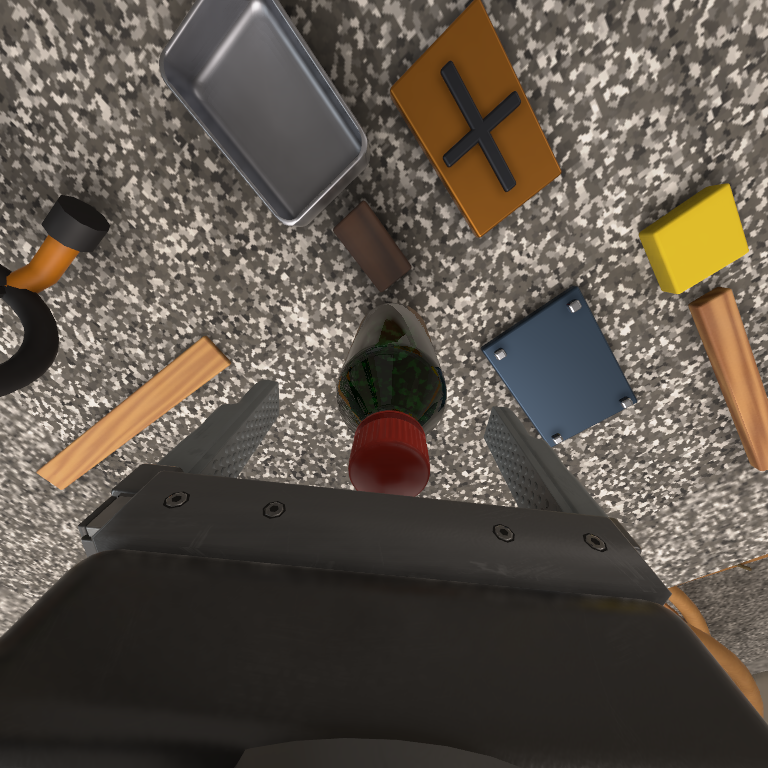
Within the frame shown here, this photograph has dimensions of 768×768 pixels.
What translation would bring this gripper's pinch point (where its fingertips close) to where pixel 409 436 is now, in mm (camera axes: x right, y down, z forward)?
(8, 4, -61)

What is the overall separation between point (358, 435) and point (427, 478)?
0.091 ft

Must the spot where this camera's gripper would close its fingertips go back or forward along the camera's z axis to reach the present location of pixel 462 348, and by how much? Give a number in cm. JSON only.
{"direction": "forward", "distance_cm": 8.9}

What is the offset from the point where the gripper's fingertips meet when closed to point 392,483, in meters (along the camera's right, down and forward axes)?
(0.003, 0.020, -0.058)

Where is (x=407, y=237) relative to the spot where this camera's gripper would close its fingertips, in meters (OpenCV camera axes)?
(0.016, -0.118, 0.055)

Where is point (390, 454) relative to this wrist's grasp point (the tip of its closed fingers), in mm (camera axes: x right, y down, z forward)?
(2, 9, -63)

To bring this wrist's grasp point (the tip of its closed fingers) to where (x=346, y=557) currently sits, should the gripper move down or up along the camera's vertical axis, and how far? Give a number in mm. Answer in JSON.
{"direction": "down", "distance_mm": 19}

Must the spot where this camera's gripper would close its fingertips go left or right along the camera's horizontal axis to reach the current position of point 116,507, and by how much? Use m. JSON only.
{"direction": "left", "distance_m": 0.065}

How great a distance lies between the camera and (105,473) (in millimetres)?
322

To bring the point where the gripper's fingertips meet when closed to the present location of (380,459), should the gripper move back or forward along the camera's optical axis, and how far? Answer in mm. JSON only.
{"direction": "back", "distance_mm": 62}

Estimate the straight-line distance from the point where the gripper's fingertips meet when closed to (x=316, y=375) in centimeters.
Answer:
12.1

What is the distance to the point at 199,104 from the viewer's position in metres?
0.185

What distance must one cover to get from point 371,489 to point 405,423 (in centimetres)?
2.6

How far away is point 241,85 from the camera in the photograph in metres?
0.184

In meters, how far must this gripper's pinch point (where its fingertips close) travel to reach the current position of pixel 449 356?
0.113

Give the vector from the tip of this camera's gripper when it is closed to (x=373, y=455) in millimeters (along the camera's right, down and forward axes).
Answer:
(-4, 9, -63)

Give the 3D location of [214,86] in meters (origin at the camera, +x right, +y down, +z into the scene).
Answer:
(-0.101, -0.178, 0.185)

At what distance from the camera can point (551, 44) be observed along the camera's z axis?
0.573ft

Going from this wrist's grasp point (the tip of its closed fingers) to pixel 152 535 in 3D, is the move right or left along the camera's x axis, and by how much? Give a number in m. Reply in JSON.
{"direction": "left", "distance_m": 0.044}

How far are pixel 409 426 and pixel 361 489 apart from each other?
2.7 cm
